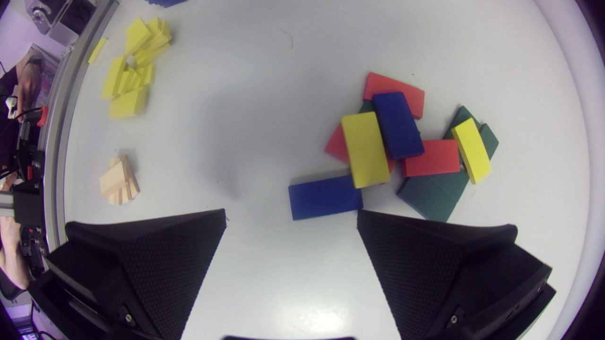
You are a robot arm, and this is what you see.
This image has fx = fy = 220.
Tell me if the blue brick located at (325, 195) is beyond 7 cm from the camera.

yes

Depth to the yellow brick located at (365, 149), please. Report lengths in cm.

11.8

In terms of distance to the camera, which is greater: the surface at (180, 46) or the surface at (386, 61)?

surface at (180, 46)

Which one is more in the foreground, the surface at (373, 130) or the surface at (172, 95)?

surface at (373, 130)

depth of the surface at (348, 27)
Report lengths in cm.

14.2

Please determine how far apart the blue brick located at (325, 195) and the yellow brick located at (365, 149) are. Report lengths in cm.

3.5

